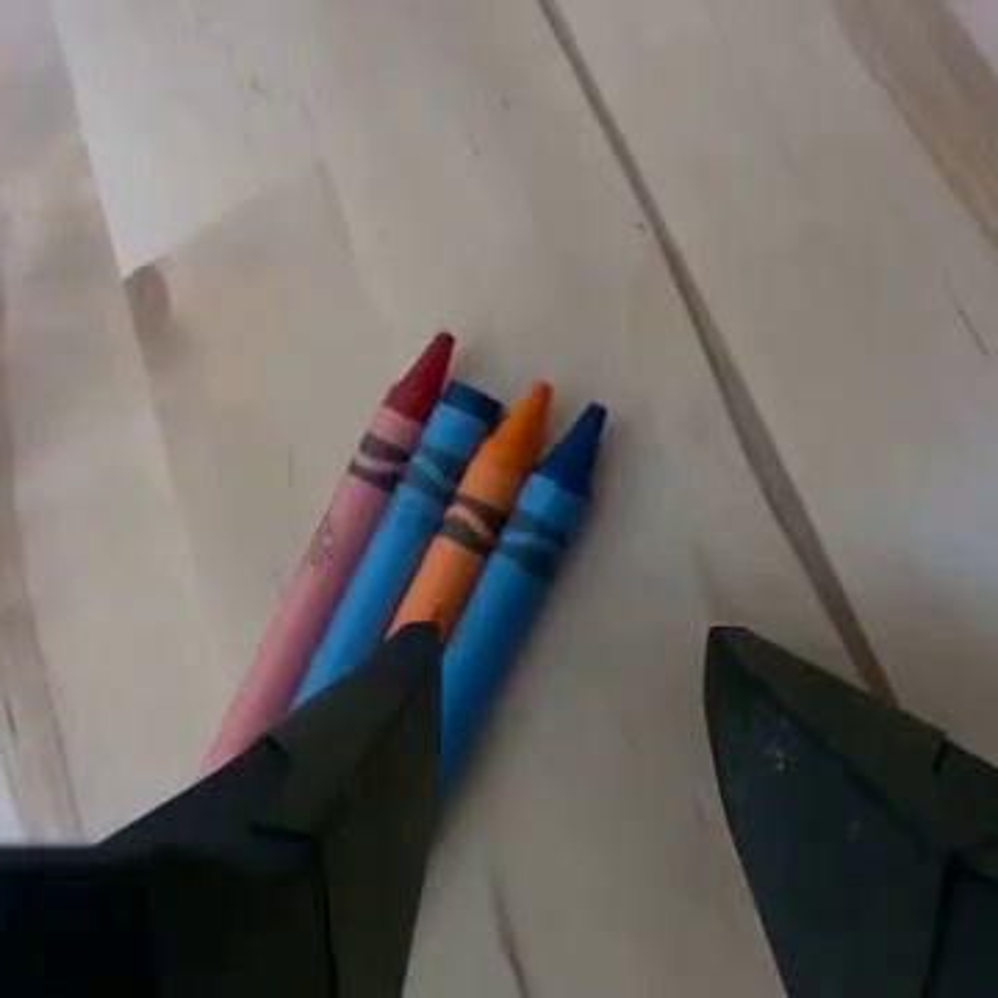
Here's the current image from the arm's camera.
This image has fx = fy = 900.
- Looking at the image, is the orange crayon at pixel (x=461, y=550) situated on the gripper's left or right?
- Left
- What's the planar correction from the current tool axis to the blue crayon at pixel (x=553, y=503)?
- Left by 0.3cm, up by 1.6cm
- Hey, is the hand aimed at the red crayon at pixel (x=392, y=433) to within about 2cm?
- No
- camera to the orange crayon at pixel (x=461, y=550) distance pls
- Around 11.9cm
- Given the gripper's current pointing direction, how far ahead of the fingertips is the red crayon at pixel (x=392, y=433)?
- Around 2.5cm
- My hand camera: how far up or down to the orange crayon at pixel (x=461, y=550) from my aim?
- Up by 0.9cm
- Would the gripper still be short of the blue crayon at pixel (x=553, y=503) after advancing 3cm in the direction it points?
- No
